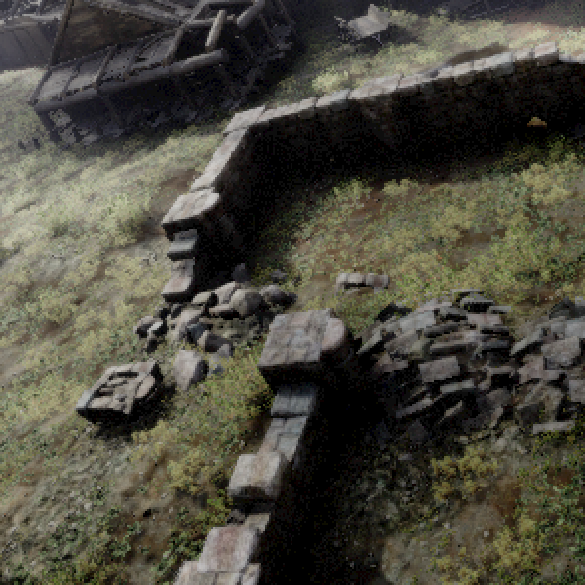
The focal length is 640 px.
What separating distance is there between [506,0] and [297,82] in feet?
36.4

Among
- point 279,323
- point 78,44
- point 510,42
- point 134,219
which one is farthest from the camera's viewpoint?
point 78,44

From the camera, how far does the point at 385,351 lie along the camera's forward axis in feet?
43.9

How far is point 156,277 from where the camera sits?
19545 millimetres

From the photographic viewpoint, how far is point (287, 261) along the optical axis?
17.8 m

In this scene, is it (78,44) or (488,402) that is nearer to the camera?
(488,402)

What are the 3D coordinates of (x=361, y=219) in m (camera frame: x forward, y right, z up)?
(18.11, 2.01, 2.16)

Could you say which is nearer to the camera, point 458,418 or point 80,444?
point 458,418

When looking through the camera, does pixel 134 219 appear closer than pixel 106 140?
Yes

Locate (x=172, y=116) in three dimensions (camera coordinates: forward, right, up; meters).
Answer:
(29.66, -5.63, 8.43)

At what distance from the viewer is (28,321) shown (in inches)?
790

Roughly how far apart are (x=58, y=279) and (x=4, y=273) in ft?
6.14

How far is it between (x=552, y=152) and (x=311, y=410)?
416 inches

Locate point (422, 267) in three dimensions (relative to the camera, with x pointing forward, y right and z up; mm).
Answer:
(15489, 3219, 681)

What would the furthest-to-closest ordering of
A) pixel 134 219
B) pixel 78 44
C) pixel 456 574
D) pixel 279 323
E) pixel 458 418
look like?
pixel 78 44 > pixel 134 219 > pixel 279 323 > pixel 458 418 > pixel 456 574

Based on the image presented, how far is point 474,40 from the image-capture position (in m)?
25.4

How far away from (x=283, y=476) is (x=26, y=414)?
28.8 ft

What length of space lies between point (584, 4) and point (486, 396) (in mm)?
20766

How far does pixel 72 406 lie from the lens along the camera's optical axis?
53.7ft

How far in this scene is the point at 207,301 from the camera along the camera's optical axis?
54.2 feet

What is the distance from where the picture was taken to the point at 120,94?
32289 millimetres

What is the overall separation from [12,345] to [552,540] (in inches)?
608

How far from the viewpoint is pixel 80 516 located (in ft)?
44.3
